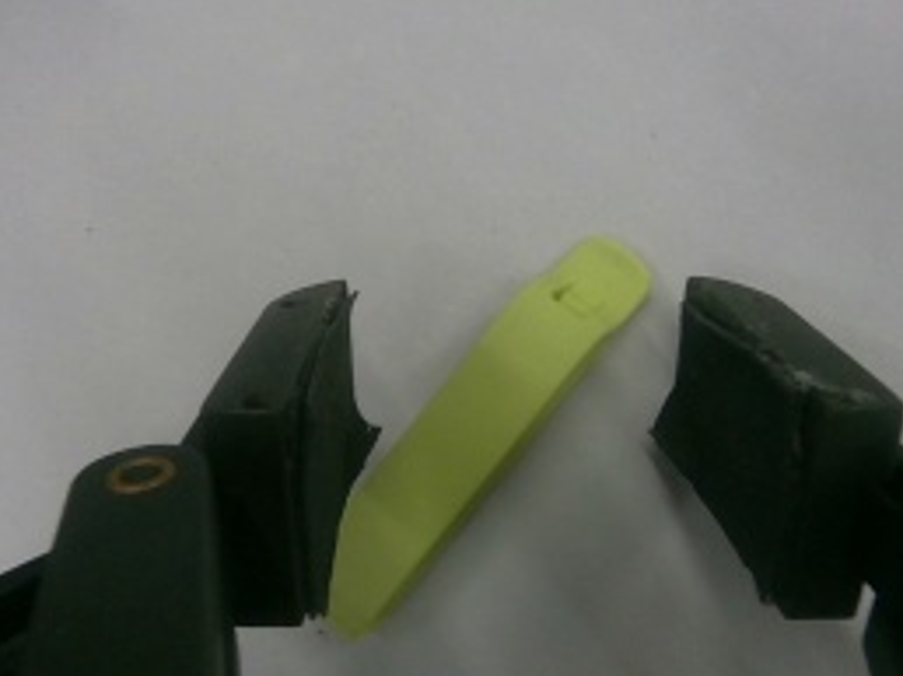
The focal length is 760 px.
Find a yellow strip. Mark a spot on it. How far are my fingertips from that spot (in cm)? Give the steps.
Where the fingertips would meet: pixel (521, 401), depth ≈ 11.2 cm
Yellow strip: pixel (484, 415), depth ≈ 10.6 cm
Ahead = object depth - fingertip depth = 10.6 - 11.2 = -0.6 cm
Right of the fingertips ≈ -0.6 cm
Down from the fingertips ≈ 0.2 cm
Total distance = sqrt(ahead^2 + right^2 + down^2) = sqrt((-0.6)^2 + (-0.6)^2 + 0.2^2) = 0.9 cm
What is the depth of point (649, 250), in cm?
11.3
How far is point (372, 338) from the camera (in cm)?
11.9
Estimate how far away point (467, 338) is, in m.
0.116
